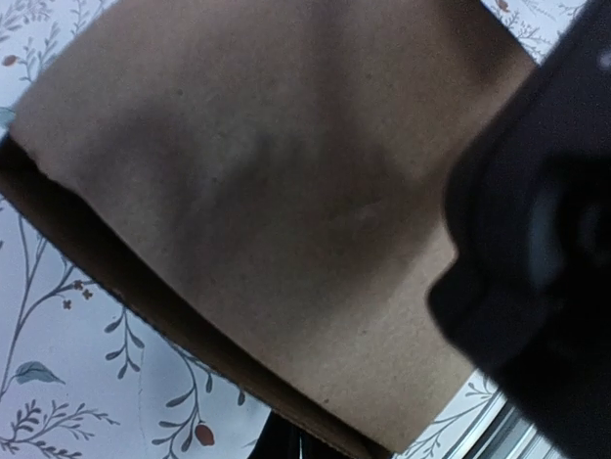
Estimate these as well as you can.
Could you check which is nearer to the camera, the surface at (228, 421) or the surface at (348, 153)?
The surface at (348, 153).

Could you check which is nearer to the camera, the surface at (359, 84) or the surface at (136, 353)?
The surface at (359, 84).

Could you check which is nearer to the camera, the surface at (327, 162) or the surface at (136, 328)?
The surface at (327, 162).

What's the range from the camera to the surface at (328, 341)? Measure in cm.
5.7 cm.

